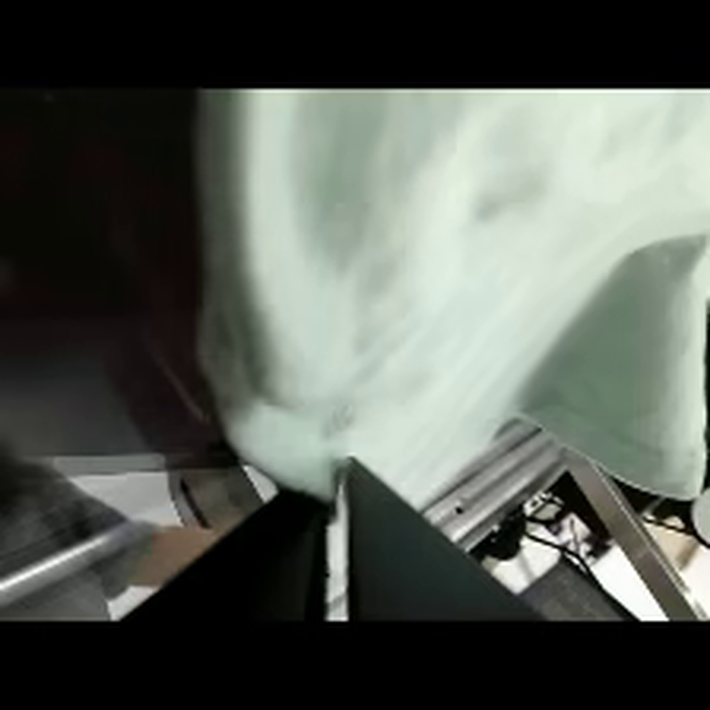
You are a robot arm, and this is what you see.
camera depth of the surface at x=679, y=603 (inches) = 18.2
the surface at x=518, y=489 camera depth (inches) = 18.5
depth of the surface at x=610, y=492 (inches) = 19.9
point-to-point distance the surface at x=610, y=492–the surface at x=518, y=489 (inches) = 3.1
